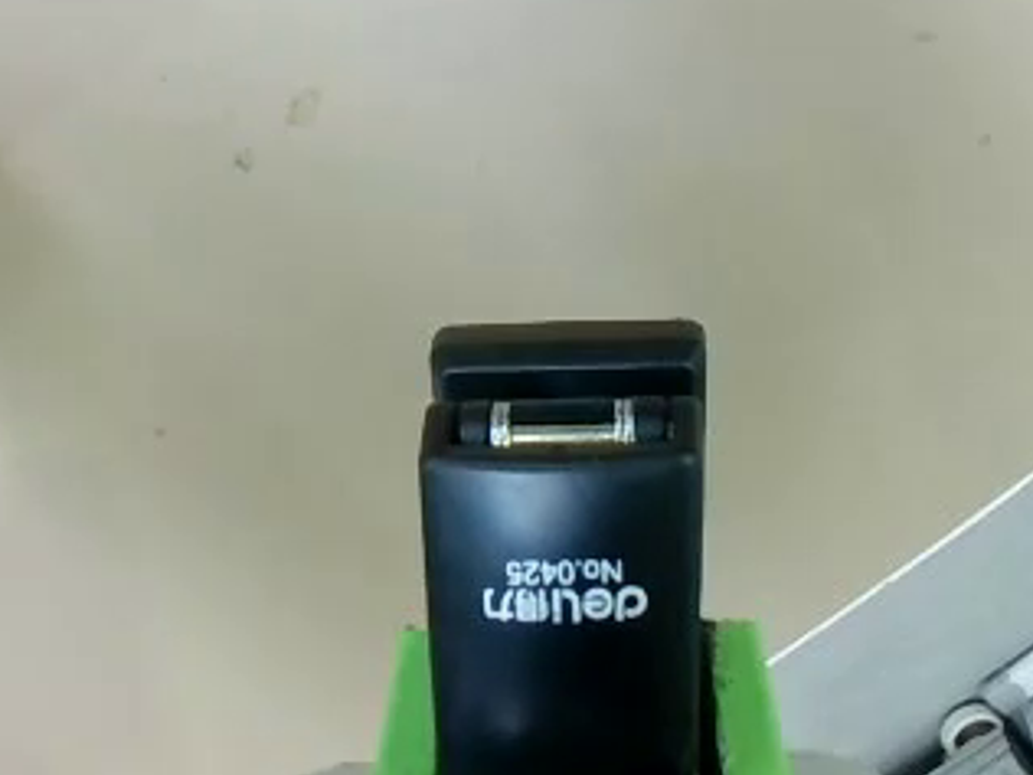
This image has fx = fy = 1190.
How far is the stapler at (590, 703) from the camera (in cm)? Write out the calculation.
Physical size ≈ 2.9 cm
Endpoints: (429, 703), (697, 703)
Apparent size = 697 - 429 = 268 px
Distance from the camera = focal length · physical size / apparent size = 1190 · 2.9 / 268 = 12.9 cm
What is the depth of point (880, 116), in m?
0.30
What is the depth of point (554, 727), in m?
0.12
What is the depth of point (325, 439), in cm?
34.4
